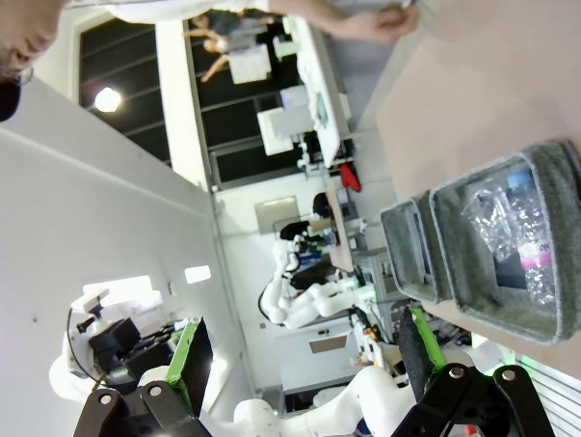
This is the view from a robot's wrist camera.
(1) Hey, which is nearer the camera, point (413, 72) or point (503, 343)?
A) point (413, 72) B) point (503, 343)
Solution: B
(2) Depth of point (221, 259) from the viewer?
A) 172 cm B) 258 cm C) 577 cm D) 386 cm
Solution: C
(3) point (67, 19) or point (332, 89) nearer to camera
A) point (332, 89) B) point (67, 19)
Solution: A
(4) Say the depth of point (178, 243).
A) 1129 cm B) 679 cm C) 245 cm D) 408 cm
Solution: D
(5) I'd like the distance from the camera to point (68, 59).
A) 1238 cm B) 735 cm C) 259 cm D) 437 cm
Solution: D
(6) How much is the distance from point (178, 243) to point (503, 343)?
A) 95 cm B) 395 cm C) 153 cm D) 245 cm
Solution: B
